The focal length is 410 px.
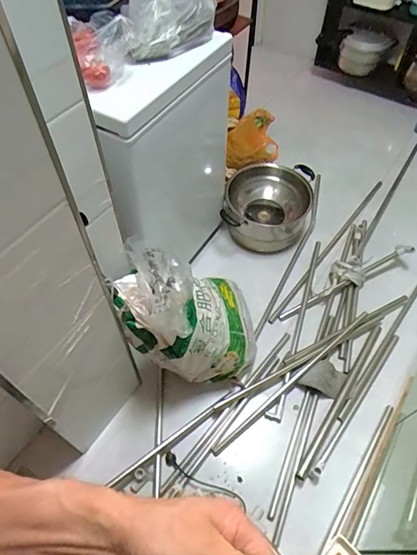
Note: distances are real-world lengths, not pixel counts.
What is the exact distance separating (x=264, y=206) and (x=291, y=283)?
0.38 meters

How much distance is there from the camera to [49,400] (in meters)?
1.42

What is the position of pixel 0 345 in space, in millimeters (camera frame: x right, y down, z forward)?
(-377, 123, 737)

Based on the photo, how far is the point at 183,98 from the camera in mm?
1089

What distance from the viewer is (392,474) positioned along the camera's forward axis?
4.161 ft

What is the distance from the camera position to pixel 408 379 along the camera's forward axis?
1.43 meters

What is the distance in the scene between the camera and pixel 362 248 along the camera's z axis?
1.78 metres

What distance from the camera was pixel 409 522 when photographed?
1.20 metres

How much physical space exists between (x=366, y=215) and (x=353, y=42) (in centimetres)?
116.3

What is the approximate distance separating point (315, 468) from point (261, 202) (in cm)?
110.0

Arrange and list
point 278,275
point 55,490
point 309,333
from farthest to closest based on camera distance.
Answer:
point 278,275 → point 309,333 → point 55,490

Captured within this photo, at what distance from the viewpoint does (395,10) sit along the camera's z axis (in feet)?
7.09

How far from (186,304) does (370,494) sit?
0.82m

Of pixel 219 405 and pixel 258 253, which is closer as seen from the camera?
pixel 219 405

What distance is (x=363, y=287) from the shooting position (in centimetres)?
167.5

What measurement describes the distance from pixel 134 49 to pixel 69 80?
0.32 m

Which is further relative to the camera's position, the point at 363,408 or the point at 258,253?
the point at 258,253

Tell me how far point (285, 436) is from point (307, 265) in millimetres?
721

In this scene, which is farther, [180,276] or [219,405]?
[219,405]

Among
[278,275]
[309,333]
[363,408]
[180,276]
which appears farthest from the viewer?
[278,275]

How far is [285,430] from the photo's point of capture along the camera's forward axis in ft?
4.40

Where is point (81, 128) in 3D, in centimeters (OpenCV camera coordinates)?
(-30.3, -35.8, 96.9)

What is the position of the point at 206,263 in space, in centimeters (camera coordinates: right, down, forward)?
(-1.0, -6.0, 174.5)
